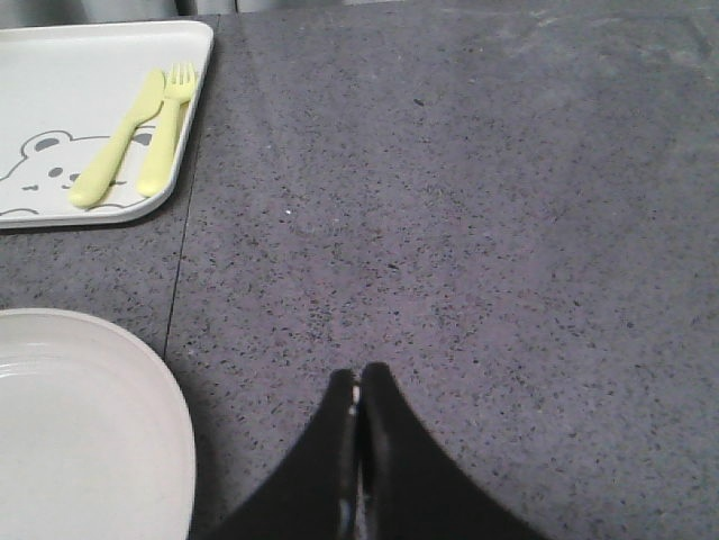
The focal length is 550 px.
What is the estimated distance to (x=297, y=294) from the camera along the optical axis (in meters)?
0.311

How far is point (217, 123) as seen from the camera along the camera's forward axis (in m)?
0.430

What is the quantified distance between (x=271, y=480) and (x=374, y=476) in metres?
0.015

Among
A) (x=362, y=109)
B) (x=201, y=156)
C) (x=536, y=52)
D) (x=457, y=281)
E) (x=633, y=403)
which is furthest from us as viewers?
(x=536, y=52)

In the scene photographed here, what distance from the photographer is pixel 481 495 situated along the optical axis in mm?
69

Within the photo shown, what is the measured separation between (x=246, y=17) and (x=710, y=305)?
47.8 centimetres

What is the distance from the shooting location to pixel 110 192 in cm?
36.8

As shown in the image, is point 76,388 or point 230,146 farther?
point 230,146

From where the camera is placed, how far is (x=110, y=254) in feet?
1.100

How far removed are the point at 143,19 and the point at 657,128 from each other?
486 millimetres

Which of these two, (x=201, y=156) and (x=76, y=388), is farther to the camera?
(x=201, y=156)

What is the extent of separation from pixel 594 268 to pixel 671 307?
4.3cm

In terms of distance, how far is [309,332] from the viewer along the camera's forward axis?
0.293 meters

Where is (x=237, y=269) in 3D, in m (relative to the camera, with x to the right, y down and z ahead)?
(-0.070, 0.007, 0.325)

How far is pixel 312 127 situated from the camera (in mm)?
424

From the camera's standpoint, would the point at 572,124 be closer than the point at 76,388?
No

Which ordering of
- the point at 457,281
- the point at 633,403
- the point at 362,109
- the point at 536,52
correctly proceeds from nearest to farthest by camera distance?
the point at 633,403, the point at 457,281, the point at 362,109, the point at 536,52

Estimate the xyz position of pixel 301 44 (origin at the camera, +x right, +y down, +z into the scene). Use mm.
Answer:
(-51, -198, 519)

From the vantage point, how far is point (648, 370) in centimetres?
27.2

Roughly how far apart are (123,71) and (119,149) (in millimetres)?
122

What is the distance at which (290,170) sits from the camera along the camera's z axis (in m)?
0.389

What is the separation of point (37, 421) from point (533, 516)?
22.7 cm

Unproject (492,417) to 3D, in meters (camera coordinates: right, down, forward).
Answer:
(0.063, 0.074, 0.257)
